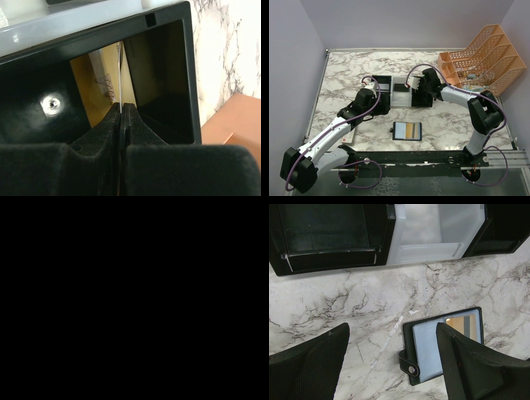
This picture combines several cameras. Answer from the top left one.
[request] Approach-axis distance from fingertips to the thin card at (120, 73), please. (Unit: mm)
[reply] About 55 mm
